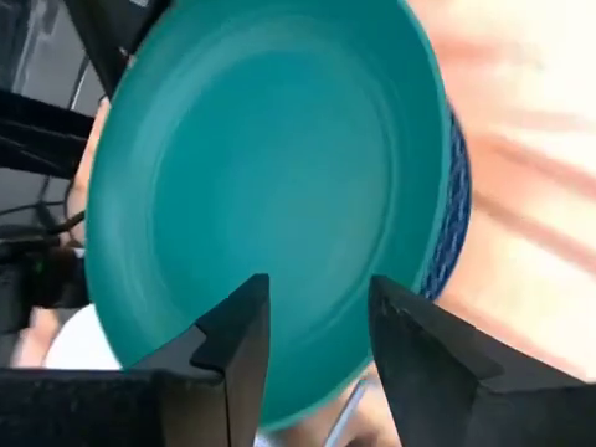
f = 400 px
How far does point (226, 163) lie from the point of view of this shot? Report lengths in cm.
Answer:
Around 27 cm.
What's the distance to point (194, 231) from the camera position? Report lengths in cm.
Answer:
Depth: 27 cm.
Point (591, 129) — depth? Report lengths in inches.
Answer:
I'd estimate 8 in.
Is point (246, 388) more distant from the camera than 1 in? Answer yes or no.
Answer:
Yes
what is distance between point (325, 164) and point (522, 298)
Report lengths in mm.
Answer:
Approximately 125 mm.
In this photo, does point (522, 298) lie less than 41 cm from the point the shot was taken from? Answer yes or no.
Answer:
Yes
